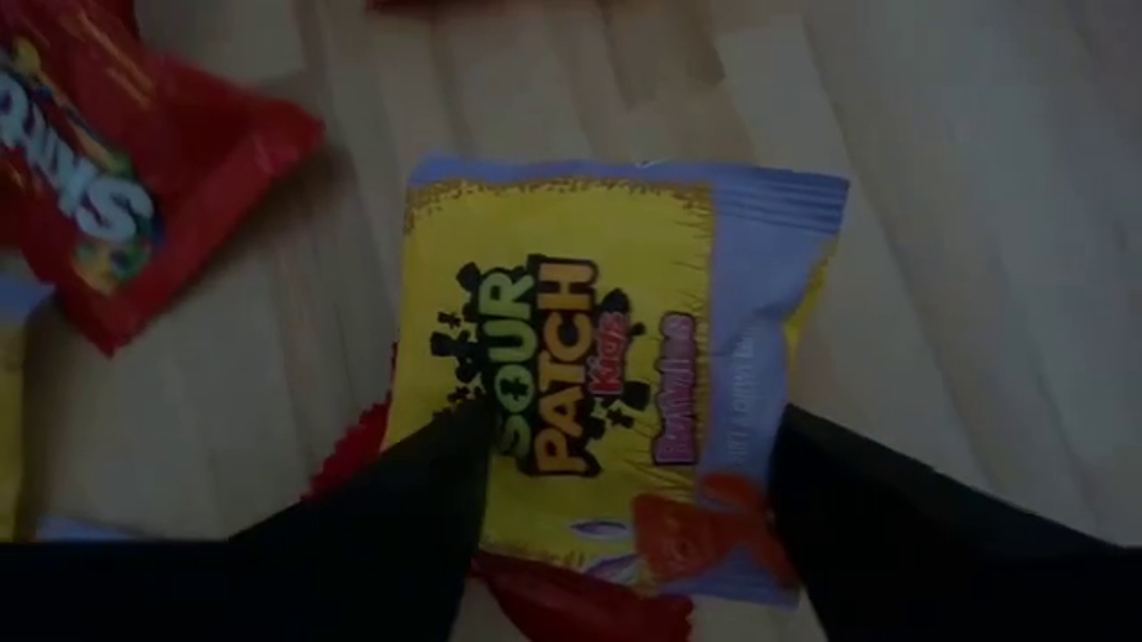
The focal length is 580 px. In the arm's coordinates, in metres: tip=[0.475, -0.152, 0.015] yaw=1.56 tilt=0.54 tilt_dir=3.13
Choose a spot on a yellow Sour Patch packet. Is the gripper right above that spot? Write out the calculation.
Yellow Sour Patch packet: pixel (571, 357)
Where the gripper would land: (632, 422)
Error right in the picture ≈ -0.011 m
Error up in the picture ≈ 0.010 m
Picture right, in the arm's axes = (cos(yaw), sin(yaw)) = (cos(1.56), sin(1.56)) = (0.011, 1.000)
Picture up, in the arm's axes = (-sin(yaw), cos(yaw)) = (-1.000, 0.011)
Move = error right · picture right + error up · picture up = -0.011 · (0.011, 1.000) + 0.010 · (-1.000, 0.011) = (-0.010, -0.011) m
Target = tip + move = (0.475, -0.152) + (-0.010, -0.011) = (0.465, -0.163) m
Length of the move = √((-0.010)² + (-0.011)²) = 0.015 m
Lined up (within 0.02 m)? 0.015 < 0.02, so yes
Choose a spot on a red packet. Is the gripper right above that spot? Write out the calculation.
Red packet: pixel (589, 598)
Where the gripper would land: (632, 422)
Error right in the picture ≈ -0.009 m
Error up in the picture ≈ -0.030 m
Picture right, in the arm's axes = (cos(yaw), sin(yaw)) = (cos(1.56), sin(1.56)) = (0.011, 1.000)
Picture up, in the arm's axes = (-sin(yaw), cos(yaw)) = (-1.000, 0.011)
Move = error right · picture right + error up · picture up = -0.009 · (0.011, 1.000) + (-0.030) · (-1.000, 0.011) = (0.030, -0.009) m
Target = tip + move = (0.475, -0.152) + (0.030, -0.009) = (0.505, -0.161) m
Length of the move = √(0.030² + (-0.009)²) = 0.031 m
Lined up (within 0.02 m)? 0.031 ≥ 0.02, so no
